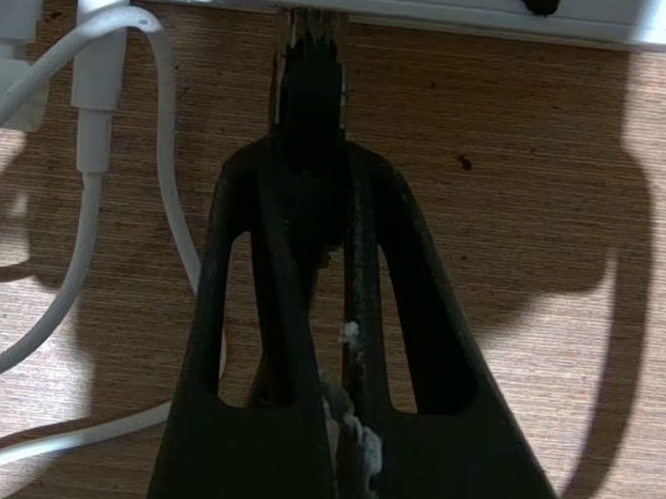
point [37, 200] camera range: 0.144 m
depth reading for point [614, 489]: 0.165 m
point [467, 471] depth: 0.080 m
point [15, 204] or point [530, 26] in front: point [530, 26]
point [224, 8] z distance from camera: 0.140 m
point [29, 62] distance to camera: 0.128 m
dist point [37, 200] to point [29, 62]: 0.028 m
